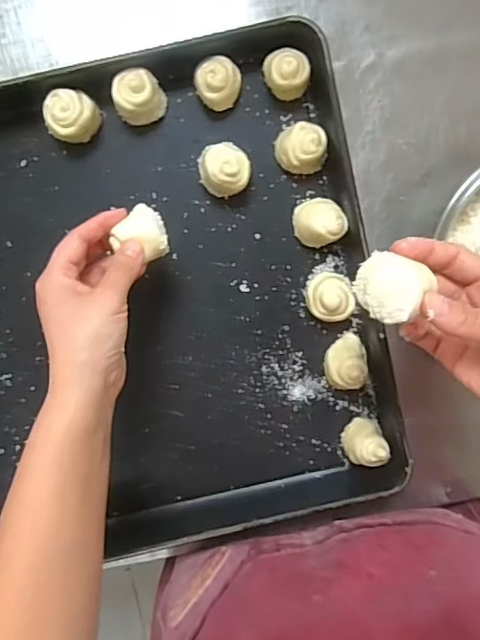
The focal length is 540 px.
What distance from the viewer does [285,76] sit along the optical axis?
0.415 metres

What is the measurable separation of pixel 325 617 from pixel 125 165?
0.361 metres

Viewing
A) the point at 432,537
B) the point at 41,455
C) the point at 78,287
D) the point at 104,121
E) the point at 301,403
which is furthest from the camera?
the point at 301,403

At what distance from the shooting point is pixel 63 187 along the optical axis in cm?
45.5

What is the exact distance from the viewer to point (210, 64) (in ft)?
1.355

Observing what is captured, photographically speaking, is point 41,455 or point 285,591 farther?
point 285,591

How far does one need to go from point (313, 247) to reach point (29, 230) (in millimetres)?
249

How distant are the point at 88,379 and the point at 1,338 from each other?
0.187 metres

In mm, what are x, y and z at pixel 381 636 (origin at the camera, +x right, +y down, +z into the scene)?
(78, 175, 319)

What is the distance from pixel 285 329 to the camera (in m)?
0.488

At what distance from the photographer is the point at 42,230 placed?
18.10 inches

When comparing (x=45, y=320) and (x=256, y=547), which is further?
(x=256, y=547)

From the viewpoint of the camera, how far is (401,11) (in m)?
0.443

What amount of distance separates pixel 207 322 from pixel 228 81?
20.5 cm

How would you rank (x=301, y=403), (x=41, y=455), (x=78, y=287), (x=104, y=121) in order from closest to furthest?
(x=41, y=455) < (x=78, y=287) < (x=104, y=121) < (x=301, y=403)

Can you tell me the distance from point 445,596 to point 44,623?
0.230m

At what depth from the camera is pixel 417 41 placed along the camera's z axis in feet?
1.473

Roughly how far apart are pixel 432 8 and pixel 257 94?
0.542ft

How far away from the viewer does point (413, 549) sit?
39.4 cm

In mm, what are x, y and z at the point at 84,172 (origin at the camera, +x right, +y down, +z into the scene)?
(-134, -127, 453)

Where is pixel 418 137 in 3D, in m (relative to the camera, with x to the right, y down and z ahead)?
(0.156, -0.160, 0.467)

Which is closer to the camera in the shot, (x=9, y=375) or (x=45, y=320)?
(x=45, y=320)

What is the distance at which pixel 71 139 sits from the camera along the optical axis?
42.4 centimetres
